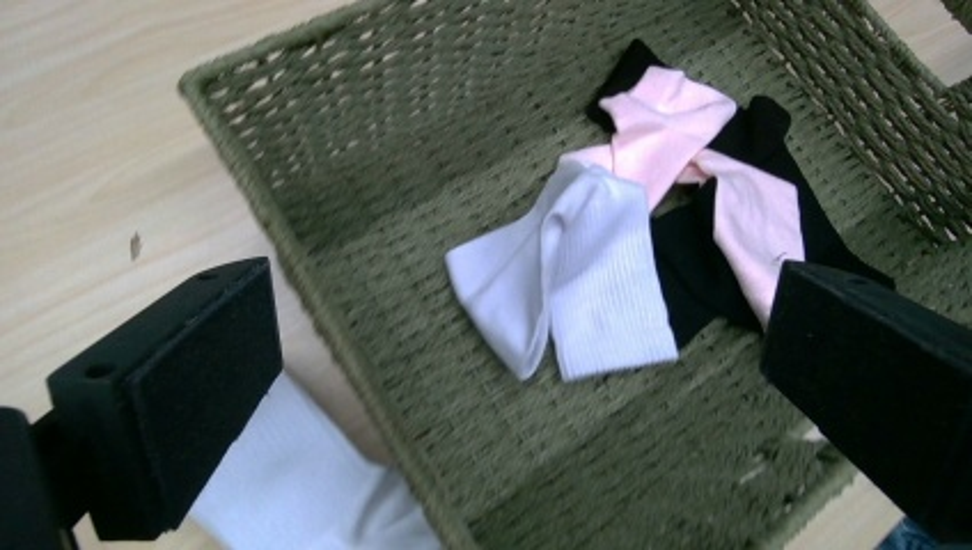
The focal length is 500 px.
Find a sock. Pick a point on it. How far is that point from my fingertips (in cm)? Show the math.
Where the fingertips would meet: pixel (530, 284), depth ≈ 11.2 cm
Sock: pixel (549, 255), depth ≈ 25.1 cm
Forward = object depth - fingertip depth = 25.1 - 11.2 = 13.9 cm
Right of the fingertips ≈ 2.2 cm
Down from the fingertips ≈ -1.2 cm
Total distance = √(forward² + right² + down²) = √(13.9² + 2.2² + (-1.2)²) = 14.1 cm
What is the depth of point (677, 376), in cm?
29.7
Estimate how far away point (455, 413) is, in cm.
27.6
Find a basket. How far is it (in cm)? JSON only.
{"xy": [393, 120], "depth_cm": 29.0}
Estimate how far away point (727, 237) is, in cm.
28.8
